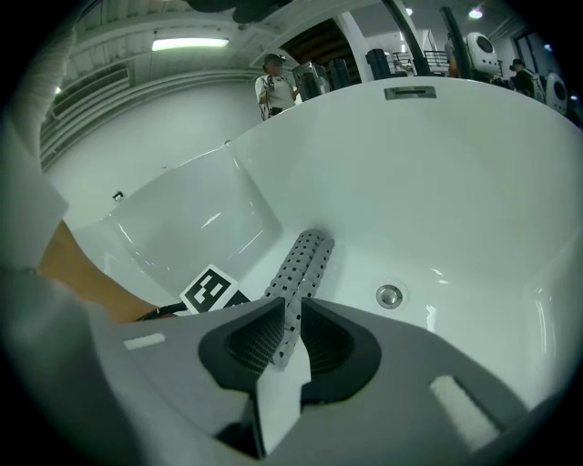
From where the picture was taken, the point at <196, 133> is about 81.0 inches away.
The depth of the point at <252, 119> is 112.9 inches.
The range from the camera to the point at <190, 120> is 74.7 inches.
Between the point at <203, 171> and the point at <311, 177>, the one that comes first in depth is the point at <311, 177>.
